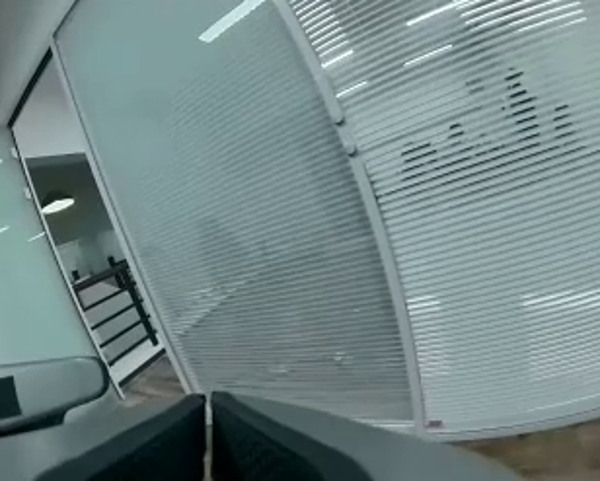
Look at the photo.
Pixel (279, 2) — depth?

78.7 cm

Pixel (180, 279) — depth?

122.8 cm

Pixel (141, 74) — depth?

100.6 cm

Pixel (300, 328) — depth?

111.1 cm

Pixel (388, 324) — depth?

100.5 cm

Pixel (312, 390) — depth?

117.9 cm

